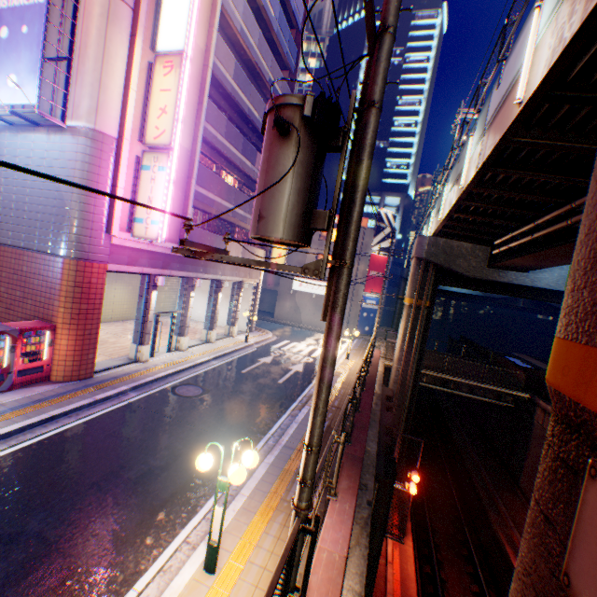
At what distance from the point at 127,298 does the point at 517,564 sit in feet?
79.1

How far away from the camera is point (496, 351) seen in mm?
38500

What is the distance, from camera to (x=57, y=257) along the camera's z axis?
10633mm

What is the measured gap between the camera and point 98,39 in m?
10.1

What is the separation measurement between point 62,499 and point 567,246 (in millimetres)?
16072

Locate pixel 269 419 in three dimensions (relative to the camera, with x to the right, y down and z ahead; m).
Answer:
(-1.10, 4.53, 11.20)

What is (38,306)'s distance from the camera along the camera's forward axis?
1095 centimetres

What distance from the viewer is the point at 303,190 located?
3.45 m

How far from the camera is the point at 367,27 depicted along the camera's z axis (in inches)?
129

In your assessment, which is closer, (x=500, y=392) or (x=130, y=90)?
(x=130, y=90)

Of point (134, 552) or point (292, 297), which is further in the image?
point (292, 297)

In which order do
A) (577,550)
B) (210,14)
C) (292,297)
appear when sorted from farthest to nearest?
1. (292,297)
2. (210,14)
3. (577,550)

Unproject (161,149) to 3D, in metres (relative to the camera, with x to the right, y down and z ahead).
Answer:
(-5.33, -5.81, 11.65)

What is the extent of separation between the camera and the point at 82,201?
10.5 meters

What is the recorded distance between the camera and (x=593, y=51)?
4801mm

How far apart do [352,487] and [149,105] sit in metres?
14.2

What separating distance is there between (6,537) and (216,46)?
19.1 meters

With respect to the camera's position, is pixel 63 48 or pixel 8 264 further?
pixel 8 264

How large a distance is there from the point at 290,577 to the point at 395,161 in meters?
64.4

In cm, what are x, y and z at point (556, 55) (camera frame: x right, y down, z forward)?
(414, -390, 479)

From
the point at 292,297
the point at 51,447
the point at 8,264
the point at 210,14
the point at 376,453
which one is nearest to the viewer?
the point at 51,447

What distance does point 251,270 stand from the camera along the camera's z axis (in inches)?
909

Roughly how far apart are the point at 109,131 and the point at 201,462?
11.5 metres
